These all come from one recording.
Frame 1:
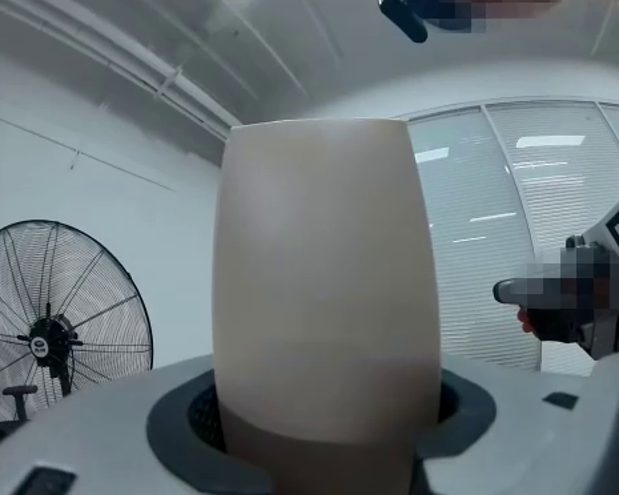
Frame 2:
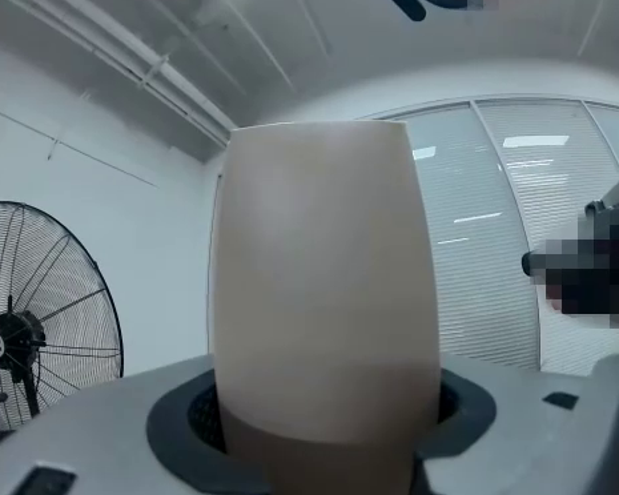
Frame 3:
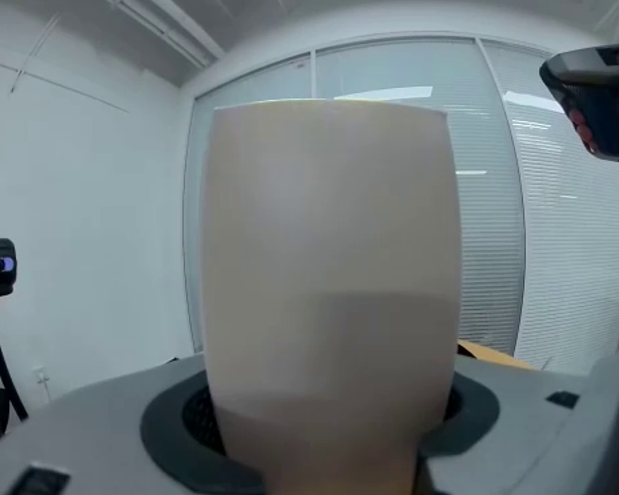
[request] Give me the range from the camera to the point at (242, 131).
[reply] 0.066 m
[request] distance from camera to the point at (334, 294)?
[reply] 0.065 m
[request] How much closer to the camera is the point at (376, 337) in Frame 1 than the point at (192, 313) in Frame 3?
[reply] 1.484 m
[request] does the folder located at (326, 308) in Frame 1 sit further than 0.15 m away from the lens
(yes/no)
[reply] No
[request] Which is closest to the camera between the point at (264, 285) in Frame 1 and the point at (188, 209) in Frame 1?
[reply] The point at (264, 285) in Frame 1
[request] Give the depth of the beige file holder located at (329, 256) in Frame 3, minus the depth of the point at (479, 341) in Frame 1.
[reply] -0.733 m
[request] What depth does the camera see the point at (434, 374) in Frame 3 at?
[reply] 0.061 m
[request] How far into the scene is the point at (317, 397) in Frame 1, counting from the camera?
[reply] 0.064 m
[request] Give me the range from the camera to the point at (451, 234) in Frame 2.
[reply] 0.954 m
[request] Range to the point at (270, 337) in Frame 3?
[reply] 0.067 m
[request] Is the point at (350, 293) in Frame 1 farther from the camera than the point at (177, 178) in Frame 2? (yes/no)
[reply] No
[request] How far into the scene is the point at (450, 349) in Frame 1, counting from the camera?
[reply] 0.867 m
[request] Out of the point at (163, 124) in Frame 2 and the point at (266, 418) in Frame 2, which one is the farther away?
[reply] The point at (163, 124) in Frame 2
